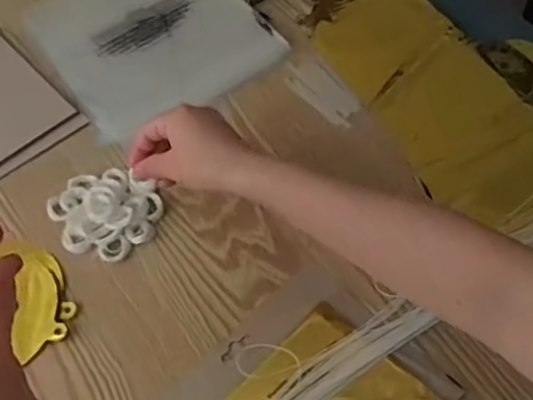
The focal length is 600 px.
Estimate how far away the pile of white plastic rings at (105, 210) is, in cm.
52.8
